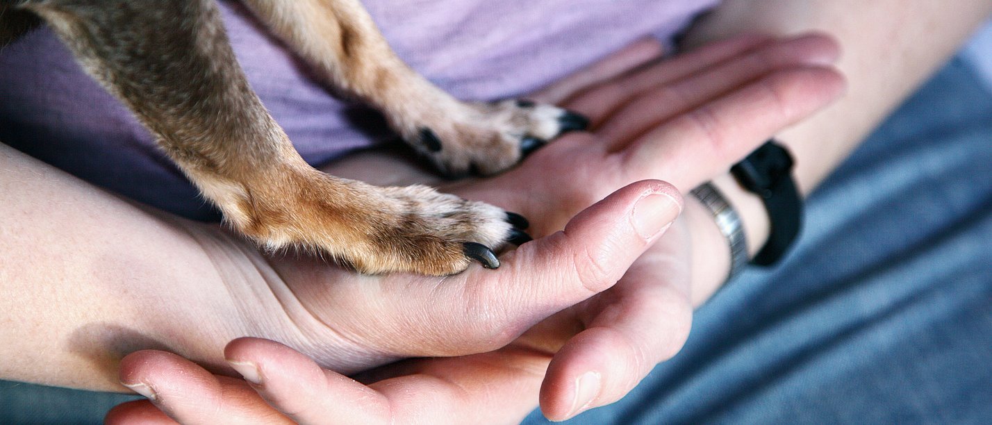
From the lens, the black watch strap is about 29 cm away.
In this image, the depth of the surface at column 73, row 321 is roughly 19 cm.
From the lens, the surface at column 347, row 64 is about 26 cm away.
